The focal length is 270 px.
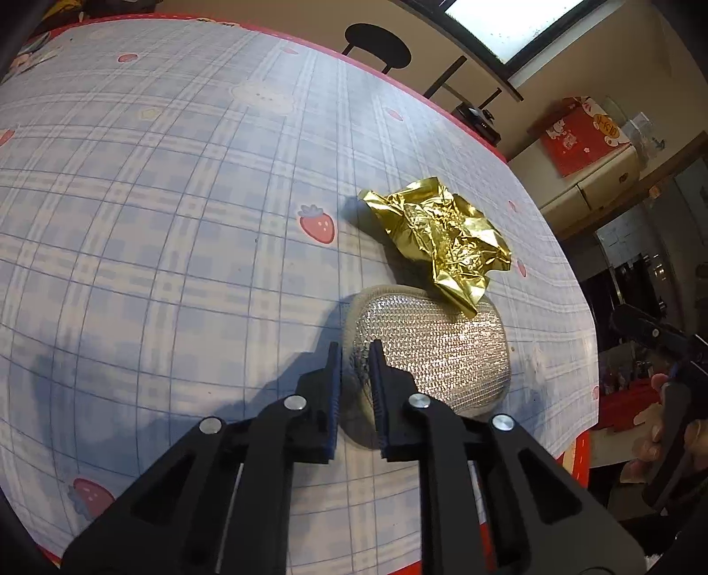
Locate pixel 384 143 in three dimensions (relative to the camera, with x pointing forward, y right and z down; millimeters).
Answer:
(263, 32, -150)

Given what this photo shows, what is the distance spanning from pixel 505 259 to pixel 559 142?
1.73 m

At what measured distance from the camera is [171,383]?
94 mm

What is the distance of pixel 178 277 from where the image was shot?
114mm

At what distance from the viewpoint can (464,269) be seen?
0.19 m

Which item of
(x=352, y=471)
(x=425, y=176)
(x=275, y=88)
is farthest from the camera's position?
(x=425, y=176)

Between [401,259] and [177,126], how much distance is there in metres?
0.20

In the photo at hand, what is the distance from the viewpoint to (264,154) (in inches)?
6.79

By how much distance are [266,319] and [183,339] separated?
0.04 m

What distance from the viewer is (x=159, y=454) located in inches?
3.01

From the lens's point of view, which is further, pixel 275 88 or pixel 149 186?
pixel 275 88

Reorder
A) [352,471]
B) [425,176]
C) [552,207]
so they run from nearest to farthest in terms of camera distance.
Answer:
[352,471], [425,176], [552,207]

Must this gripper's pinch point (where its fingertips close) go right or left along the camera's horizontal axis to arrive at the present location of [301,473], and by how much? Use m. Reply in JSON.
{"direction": "left", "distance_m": 0.025}

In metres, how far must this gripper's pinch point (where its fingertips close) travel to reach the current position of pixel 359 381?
0.01

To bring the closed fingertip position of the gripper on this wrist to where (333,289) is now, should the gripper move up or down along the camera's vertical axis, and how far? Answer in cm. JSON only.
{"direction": "up", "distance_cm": 3.1}

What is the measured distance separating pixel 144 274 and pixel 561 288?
0.56 meters

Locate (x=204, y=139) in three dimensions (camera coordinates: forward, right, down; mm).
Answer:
(150, -105, -101)

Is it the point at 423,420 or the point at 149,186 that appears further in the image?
the point at 149,186

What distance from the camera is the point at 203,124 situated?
0.506ft

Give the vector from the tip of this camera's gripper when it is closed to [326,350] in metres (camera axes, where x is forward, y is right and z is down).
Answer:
(0.010, -0.014, 0.000)

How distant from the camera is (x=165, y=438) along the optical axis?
8.1 cm

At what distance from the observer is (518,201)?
45.9 centimetres

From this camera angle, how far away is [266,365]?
0.12 m

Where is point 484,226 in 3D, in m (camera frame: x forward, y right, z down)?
(0.224, 0.117, -0.052)

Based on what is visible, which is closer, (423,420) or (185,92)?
(423,420)

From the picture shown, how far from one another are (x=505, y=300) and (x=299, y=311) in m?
0.23
